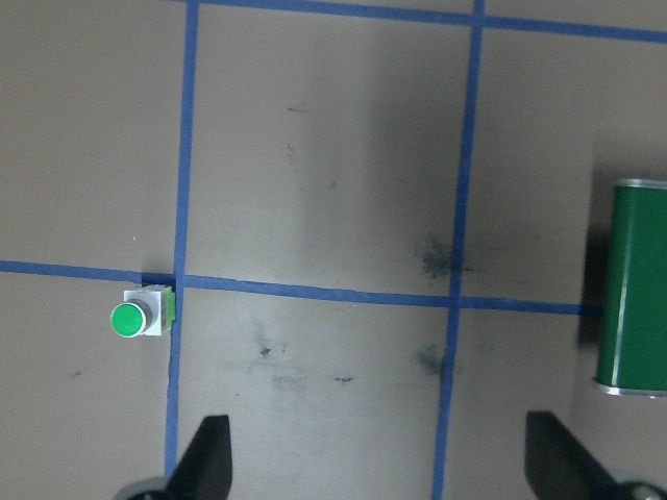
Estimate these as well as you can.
Input: Give me the range from the camera to the spot at <459, 314>. (in m) Use a full sentence.
Output: Looking through the camera, the spot at <459, 314> is about 0.425 m away.
Input: Is the spot at <452, 157> more than 0.3 m from where the picture was taken? Reply YES or NO.
Output: YES
Input: Measure how far the spot at <459, 314> and the spot at <293, 392> are from each other. (in m) Use a full sentence.
Output: The real-world distance between the spot at <459, 314> and the spot at <293, 392> is approximately 0.162 m.
Input: Measure the straight-line distance from the spot at <301, 42> to the spot at <190, 114>. (in m) Use a full sentence.
Output: The real-world distance between the spot at <301, 42> and the spot at <190, 114> is approximately 0.113 m.
Input: Give the depth of the spot at <301, 42> relative to the camera. (in m) Use a full sentence.
Output: From the lens, the spot at <301, 42> is about 0.407 m away.
Input: How far is the spot at <97, 78> located from the spot at <452, 157> in m? Use a full sentence.
Output: Measured point to point, the spot at <97, 78> and the spot at <452, 157> are 0.310 m apart.
